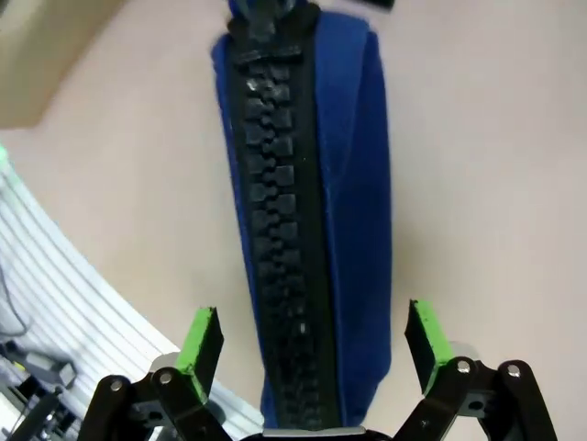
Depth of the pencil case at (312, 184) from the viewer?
~0.092 meters.
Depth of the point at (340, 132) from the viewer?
~0.092 meters.
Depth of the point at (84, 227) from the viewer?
~0.202 meters.
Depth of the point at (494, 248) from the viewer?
~0.180 meters.
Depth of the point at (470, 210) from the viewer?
~0.176 meters.
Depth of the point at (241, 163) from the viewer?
~0.093 meters.
